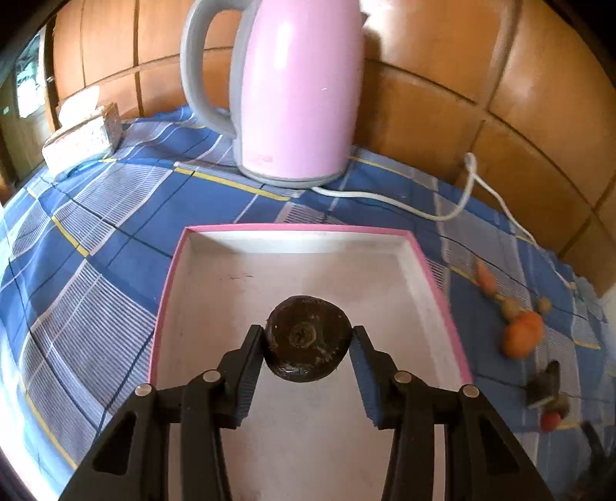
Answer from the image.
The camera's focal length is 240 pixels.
The dark brown round fruit near (307, 337) — depth? approximately 0.103 m
The pink-rimmed white tray near (359, 289) — depth? approximately 0.182 m
The surface at (208, 290) — depth? approximately 0.164 m
The pink electric kettle near (293, 89) — depth? approximately 0.171 m
The surface at (351, 431) — depth? approximately 0.117 m
The surface at (278, 150) — depth? approximately 0.219 m
checking depth order, the surface at (108, 194) or the surface at (123, 229) nearer the camera? the surface at (123, 229)
The surface at (348, 378) and the surface at (339, 273): which one is nearer to the camera? the surface at (348, 378)
